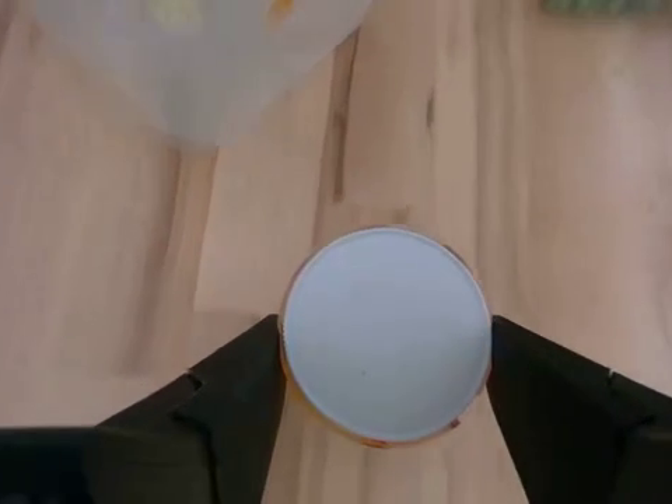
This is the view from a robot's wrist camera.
pixel (60, 48)/the white cap near (385, 332) farther from lens	Pixel (60, 48).
straight-line distance pixel (60, 48) to the white cap near (385, 332)	18.7 centimeters.
pixel (252, 433) range from camera	7.7 centimeters.
viewer distance to pixel (371, 451)	16.2 centimeters.
lens-to-pixel (395, 259) distance	9.7 centimeters.
point-to-point distance pixel (156, 296)–pixel (371, 451)	9.7 centimeters.
